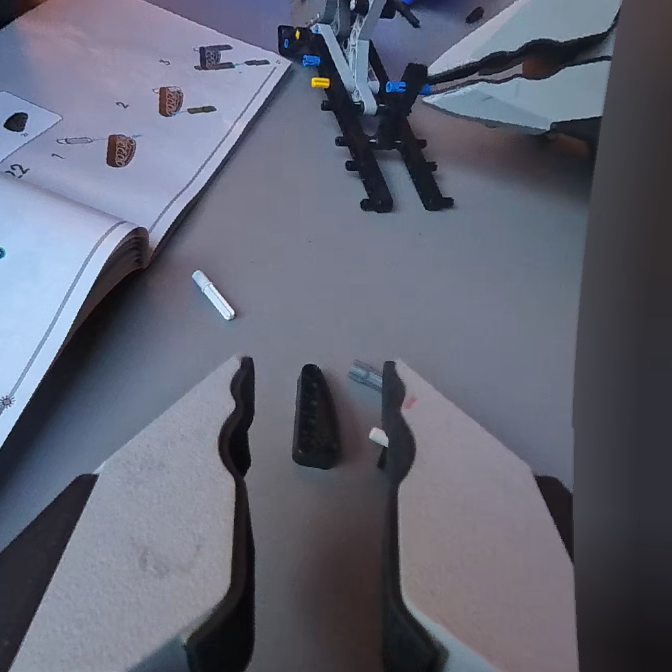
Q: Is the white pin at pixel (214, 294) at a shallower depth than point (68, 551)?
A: No.
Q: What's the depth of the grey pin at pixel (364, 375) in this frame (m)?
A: I'd estimate 0.213 m.
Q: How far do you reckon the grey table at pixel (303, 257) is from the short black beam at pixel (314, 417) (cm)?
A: About 9.0 cm apart.
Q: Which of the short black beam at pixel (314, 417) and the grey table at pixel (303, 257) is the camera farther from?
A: The grey table, it's more distant.
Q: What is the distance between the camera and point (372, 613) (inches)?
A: It's roughly 6.3 in from the lens.
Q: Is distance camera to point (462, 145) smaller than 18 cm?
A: No.
